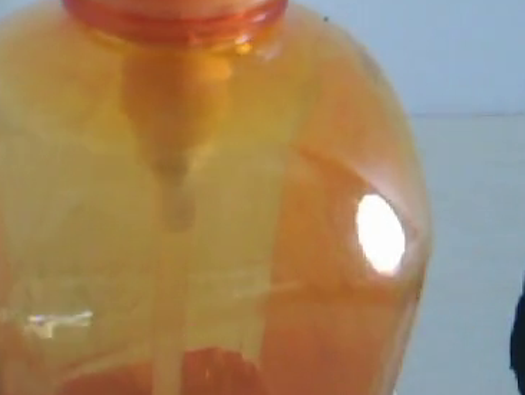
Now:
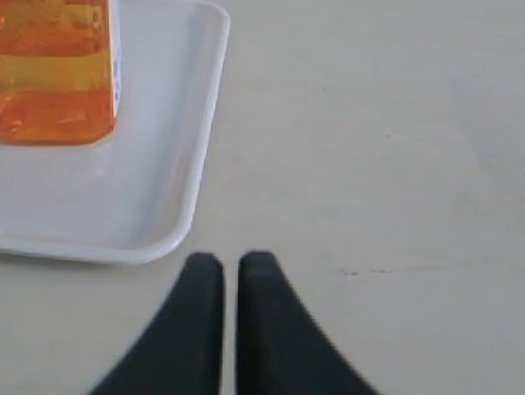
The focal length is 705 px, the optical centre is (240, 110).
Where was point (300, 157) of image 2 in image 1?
out of view
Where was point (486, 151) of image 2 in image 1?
out of view
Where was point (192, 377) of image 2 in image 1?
on the gripper
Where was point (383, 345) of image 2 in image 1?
out of view
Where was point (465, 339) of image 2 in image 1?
out of view
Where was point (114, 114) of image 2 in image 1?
out of view
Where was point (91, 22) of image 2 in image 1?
out of view
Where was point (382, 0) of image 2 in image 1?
out of view
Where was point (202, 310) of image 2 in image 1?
on the gripper
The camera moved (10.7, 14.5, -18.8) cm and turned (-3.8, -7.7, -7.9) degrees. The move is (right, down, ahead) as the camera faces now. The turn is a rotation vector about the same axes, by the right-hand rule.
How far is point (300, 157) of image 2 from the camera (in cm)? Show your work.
Same point in image 1: out of view, so can't triangulate
Estimated depth ≈ 39.7 cm
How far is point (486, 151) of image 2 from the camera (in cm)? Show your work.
Same point in image 1: out of view, so can't triangulate
Estimated depth ≈ 41.0 cm
